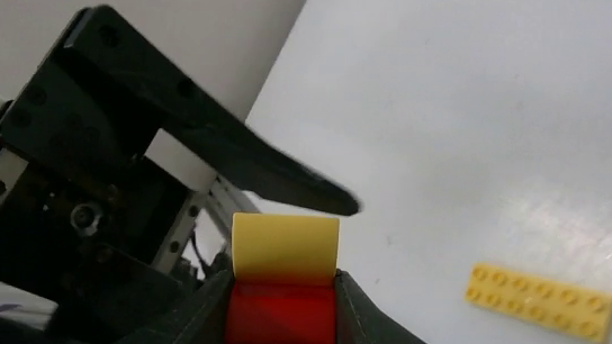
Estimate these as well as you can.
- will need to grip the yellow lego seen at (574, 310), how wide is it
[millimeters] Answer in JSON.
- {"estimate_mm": 30}
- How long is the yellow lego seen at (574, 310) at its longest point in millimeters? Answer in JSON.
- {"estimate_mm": 95}
